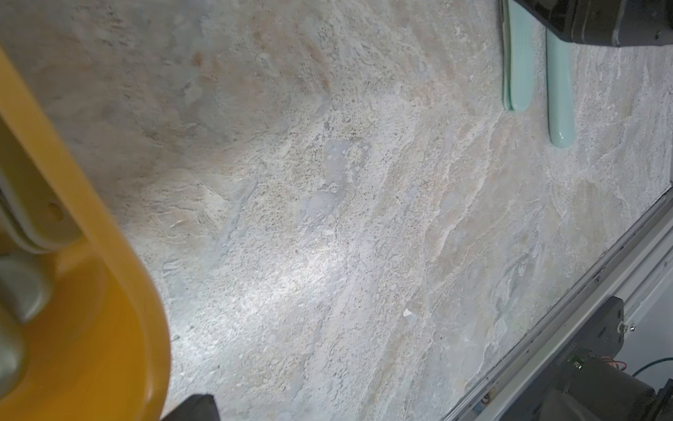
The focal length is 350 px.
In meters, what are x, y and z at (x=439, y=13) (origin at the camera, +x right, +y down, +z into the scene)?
(0.056, -0.099, 0.183)

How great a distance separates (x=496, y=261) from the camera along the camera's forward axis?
0.817 feet

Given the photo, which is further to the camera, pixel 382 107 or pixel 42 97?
pixel 382 107

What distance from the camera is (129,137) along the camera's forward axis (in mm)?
138

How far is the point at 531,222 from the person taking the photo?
0.259 m

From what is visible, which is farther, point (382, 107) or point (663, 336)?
point (663, 336)

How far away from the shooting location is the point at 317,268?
7.20 inches

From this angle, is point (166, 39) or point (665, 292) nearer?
point (166, 39)

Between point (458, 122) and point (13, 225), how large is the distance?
0.198 m

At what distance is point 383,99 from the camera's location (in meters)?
0.179

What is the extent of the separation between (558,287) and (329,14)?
291mm

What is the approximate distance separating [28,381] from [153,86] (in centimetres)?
10.3

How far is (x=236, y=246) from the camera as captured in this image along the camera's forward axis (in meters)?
0.162

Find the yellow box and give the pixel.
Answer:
(110,313)

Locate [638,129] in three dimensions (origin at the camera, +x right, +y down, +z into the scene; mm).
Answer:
(299, -75, 310)

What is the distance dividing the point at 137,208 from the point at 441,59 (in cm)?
16.1

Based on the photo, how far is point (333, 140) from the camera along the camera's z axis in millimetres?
172

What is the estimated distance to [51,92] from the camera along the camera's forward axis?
0.126 meters
